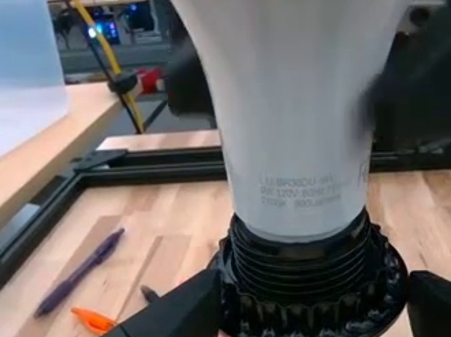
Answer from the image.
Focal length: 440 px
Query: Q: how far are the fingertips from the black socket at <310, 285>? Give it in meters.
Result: Around 0.017 meters, I'd say.
